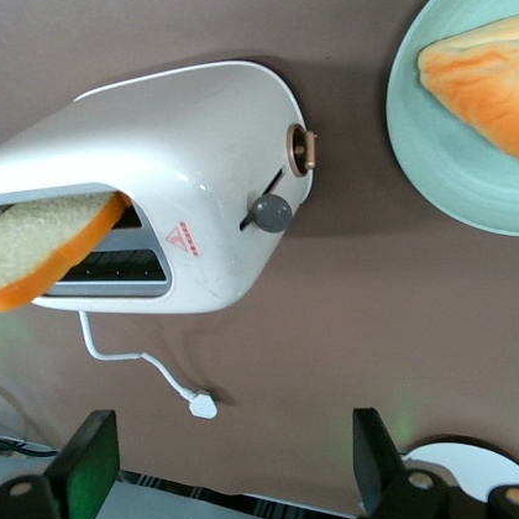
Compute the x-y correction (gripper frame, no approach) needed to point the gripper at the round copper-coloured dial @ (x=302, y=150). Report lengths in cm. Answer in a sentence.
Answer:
It's 3.3 cm right and 10.0 cm up in the gripper's frame.
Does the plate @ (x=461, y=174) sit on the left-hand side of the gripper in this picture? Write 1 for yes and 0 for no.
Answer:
0
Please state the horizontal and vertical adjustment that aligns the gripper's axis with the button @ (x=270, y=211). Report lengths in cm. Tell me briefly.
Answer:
Move 1.0 cm right and 5.9 cm up.
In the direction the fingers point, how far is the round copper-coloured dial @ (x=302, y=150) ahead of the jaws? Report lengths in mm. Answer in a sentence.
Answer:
The gripper's remaining advance to be level with the round copper-coloured dial @ (x=302, y=150) is 209 mm.
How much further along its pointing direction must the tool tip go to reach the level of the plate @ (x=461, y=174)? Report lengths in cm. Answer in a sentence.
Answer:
The along-axis distance from the fingertips to the plate @ (x=461, y=174) works out to 21.6 cm.
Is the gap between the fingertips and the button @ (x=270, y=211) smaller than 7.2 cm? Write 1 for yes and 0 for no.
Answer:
0
